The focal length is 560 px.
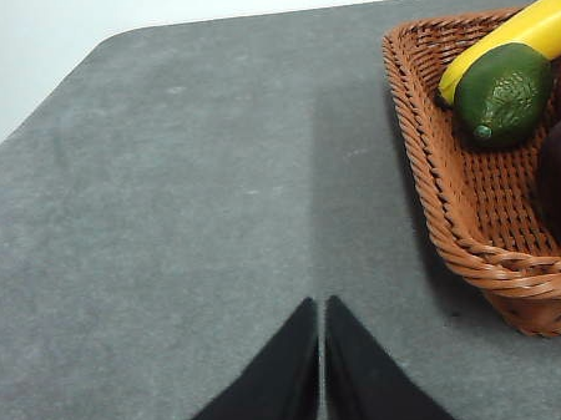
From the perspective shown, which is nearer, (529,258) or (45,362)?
(529,258)

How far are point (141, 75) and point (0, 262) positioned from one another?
286mm

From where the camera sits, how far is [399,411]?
7.9 centimetres

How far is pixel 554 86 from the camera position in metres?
0.338

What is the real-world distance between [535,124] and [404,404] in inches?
11.79

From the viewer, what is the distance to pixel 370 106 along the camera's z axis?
1.496 feet

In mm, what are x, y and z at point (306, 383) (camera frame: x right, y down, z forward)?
(4, 29, 97)

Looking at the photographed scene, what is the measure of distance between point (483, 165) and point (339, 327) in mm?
271

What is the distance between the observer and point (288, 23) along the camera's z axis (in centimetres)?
66.3

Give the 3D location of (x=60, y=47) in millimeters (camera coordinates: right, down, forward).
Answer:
(-279, -207, 736)

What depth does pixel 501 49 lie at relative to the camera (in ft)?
1.141

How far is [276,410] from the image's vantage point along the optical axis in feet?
0.265

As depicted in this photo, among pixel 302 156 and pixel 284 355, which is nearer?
pixel 284 355

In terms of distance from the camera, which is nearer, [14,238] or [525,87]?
[525,87]

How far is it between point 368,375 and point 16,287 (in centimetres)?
29.9

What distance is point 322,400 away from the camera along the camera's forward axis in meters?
0.245

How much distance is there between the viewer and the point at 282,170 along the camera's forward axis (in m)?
0.398

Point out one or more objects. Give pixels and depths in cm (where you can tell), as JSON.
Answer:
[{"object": "dark green fruit", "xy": [503, 92], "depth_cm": 32.5}, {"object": "woven basket", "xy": [464, 205]}]
